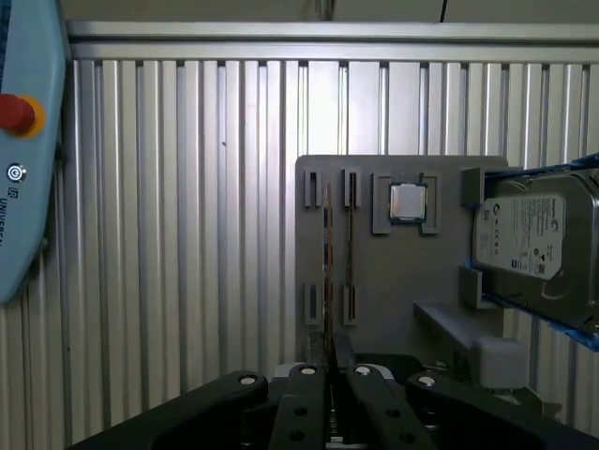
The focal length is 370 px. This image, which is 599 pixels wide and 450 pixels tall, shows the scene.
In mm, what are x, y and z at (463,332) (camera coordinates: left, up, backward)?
(-120, -78, -268)

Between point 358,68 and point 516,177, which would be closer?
point 516,177

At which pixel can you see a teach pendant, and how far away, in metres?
(24,140), 0.318 metres

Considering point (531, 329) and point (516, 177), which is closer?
point (516, 177)

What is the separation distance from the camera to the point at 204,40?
35.7 centimetres

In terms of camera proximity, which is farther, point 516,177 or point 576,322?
point 516,177

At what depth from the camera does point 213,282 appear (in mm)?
364

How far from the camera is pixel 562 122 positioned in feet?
1.179

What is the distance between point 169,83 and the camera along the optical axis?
356 millimetres

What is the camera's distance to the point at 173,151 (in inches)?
14.12

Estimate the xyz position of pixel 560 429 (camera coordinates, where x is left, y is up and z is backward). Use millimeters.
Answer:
(-56, -44, -79)

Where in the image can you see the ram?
(327, 262)

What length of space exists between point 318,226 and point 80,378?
282 millimetres

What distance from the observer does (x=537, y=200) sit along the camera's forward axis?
26.0 cm

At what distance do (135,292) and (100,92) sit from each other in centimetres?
19.7

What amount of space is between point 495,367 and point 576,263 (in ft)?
0.266

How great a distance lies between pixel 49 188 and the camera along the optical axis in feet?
1.076

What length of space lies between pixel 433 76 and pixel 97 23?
326 mm

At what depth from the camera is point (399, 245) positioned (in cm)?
35.6
